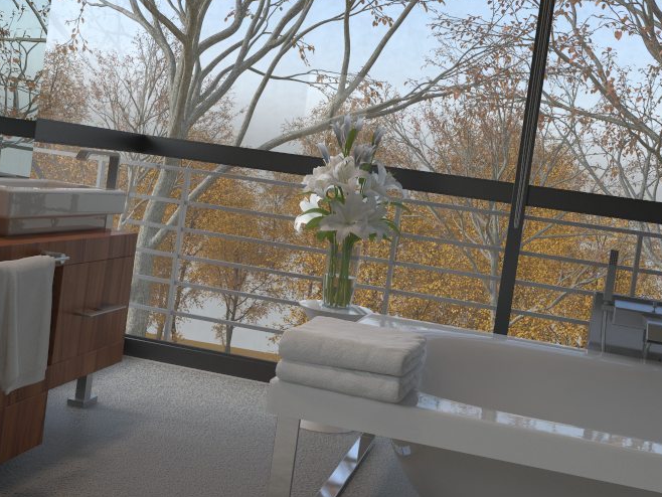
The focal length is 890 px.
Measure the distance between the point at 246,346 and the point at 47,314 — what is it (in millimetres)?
3714

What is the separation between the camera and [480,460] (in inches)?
92.0

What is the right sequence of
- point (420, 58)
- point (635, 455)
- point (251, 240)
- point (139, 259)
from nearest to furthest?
1. point (635, 455)
2. point (420, 58)
3. point (251, 240)
4. point (139, 259)

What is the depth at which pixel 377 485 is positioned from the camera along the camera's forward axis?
306 centimetres

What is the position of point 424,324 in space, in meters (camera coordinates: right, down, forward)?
(0.35, 0.28, 3.37)

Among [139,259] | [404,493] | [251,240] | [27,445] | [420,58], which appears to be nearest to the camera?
[27,445]

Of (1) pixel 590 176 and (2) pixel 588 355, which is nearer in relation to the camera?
(2) pixel 588 355

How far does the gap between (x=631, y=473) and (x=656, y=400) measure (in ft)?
3.73

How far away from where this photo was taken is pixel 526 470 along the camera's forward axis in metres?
2.30

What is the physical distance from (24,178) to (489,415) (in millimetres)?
1909

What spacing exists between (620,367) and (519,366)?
13.5 inches

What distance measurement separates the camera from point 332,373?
7.06 feet

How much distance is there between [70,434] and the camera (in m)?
3.14

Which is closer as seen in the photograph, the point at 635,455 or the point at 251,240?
the point at 635,455

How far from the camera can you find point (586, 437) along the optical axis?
2076 mm

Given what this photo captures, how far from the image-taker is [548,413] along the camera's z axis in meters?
3.12

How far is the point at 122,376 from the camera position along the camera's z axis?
157 inches

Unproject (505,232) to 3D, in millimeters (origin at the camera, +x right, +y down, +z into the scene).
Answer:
(7055, -641, 36157)

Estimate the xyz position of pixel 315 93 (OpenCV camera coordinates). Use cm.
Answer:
(-11, -109, 621)

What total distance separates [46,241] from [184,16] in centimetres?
1712

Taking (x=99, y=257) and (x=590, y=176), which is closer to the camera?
(x=99, y=257)

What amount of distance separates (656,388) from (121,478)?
180 centimetres

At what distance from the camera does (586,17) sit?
18.5ft
